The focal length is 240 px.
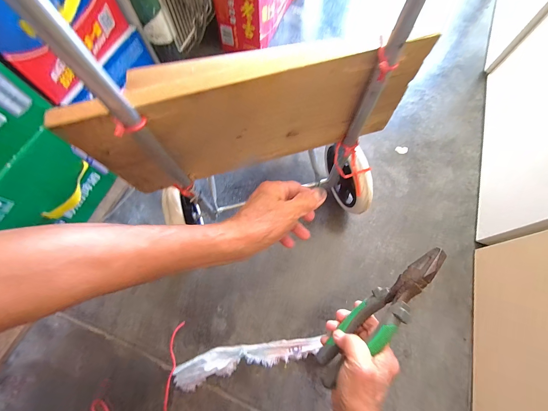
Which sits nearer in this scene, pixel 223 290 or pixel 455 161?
pixel 223 290

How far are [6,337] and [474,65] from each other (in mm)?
1207

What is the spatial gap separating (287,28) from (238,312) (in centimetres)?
84.7

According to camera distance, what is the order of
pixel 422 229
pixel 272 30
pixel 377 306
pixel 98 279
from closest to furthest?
pixel 98 279, pixel 377 306, pixel 422 229, pixel 272 30

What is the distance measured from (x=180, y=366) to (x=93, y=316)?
0.633 feet

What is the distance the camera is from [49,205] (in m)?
0.41

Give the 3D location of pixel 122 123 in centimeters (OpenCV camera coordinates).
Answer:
(-11.9, -6.4, 18.7)

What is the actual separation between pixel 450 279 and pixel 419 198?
0.548ft

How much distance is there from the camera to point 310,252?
46.7 cm

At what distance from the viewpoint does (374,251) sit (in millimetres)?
469

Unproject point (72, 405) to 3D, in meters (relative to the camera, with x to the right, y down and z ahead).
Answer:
(-0.324, 0.321, 0.381)

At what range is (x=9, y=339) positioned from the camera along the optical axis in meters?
0.41

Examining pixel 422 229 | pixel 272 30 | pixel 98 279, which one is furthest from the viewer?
pixel 272 30

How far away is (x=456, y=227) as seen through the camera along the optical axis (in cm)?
47.6

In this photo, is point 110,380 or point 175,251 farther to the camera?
point 110,380

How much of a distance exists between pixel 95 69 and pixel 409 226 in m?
0.53

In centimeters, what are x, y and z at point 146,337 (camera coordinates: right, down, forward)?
(-22.2, 23.1, 41.4)

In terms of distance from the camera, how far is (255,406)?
1.231 ft

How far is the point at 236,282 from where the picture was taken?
44.8 centimetres

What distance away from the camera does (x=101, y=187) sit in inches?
19.01

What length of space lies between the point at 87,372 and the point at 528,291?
0.70 metres

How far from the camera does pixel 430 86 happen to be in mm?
631
